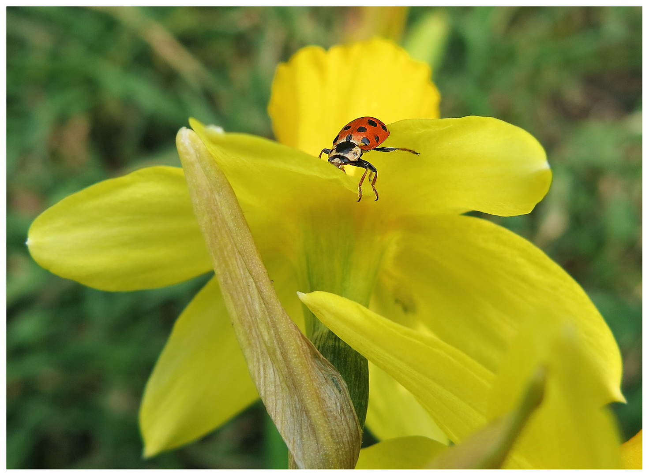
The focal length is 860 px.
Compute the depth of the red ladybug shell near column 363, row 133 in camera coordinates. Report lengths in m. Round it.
0.09 meters from the camera.
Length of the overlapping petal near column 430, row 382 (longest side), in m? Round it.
Roughly 0.03 meters at its longest.
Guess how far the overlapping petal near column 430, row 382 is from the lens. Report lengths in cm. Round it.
About 7 centimeters.
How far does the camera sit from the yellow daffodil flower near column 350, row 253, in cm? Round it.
Roughly 9 centimeters.
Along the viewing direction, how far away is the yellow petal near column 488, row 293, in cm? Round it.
Close to 9 centimeters.
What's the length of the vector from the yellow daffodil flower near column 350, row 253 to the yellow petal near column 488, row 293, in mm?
Best guess: 16 millimeters.
